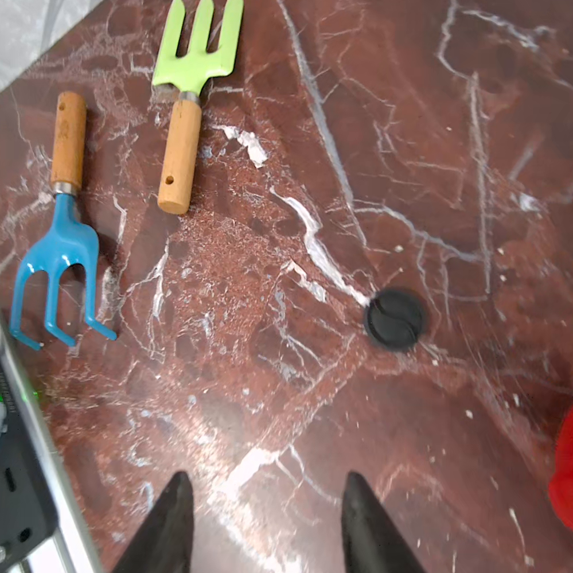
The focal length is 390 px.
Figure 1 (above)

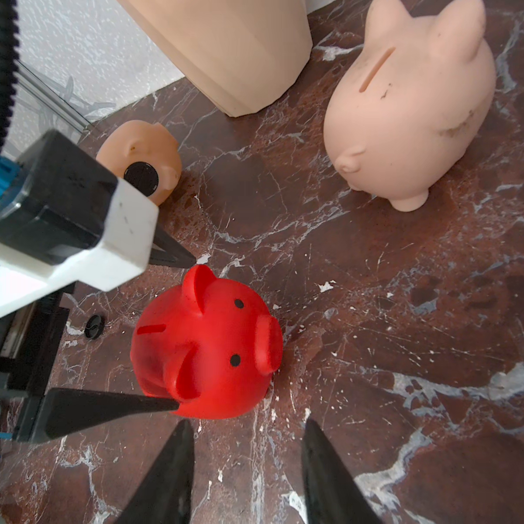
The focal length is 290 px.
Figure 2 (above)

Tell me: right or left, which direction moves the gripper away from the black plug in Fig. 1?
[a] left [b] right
[a]
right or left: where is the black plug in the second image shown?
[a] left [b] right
[a]
